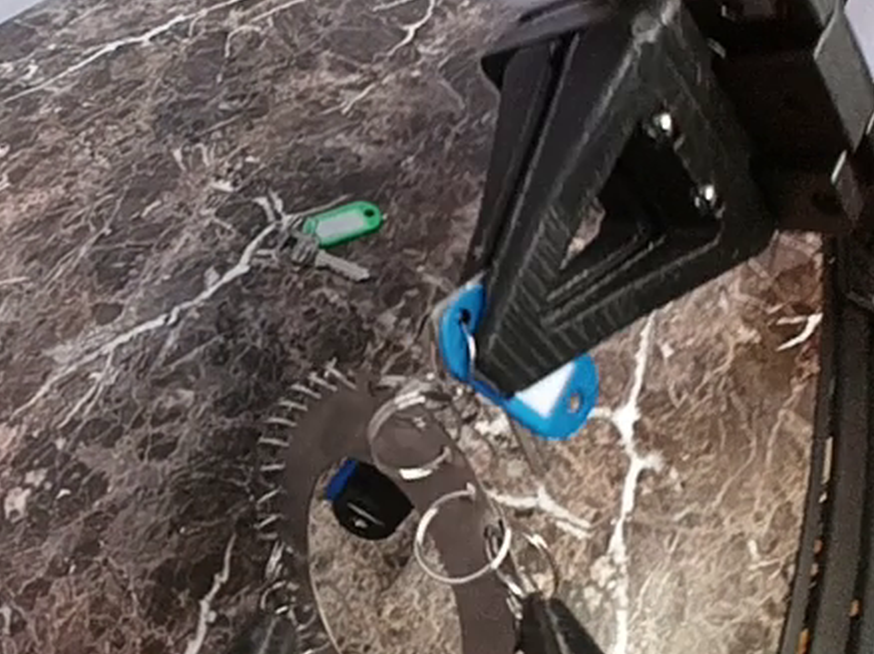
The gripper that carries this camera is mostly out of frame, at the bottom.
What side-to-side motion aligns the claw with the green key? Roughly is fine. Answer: left: 3 cm
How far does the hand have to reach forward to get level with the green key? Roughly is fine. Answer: 31 cm
